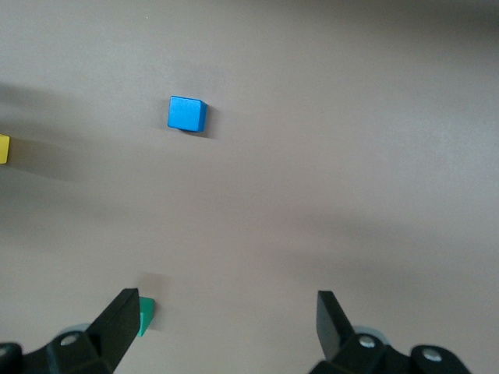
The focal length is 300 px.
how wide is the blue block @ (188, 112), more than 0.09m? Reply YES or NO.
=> NO
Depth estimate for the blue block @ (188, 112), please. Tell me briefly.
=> It's about 0.475m away.
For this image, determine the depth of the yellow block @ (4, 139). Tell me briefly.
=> It's roughly 0.527m from the lens.
